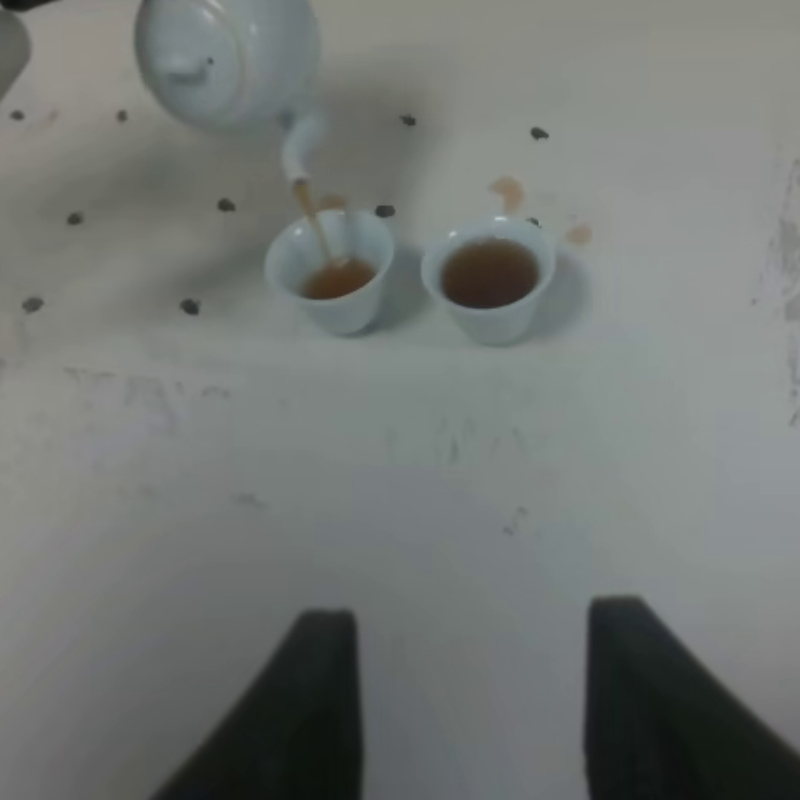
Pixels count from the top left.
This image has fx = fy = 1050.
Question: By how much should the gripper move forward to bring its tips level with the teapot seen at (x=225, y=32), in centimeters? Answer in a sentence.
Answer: In the pointing direction, the distance still to close between the jaws and the teapot seen at (x=225, y=32) is 30 centimeters.

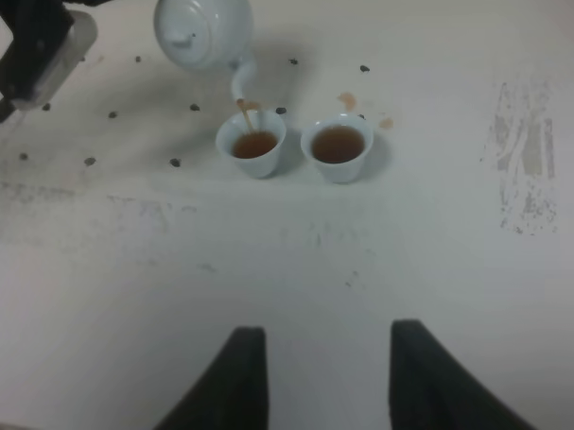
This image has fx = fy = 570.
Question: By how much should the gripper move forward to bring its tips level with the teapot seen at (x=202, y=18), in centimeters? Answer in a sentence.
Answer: In the pointing direction, the distance still to close between the jaws and the teapot seen at (x=202, y=18) is 32 centimeters.

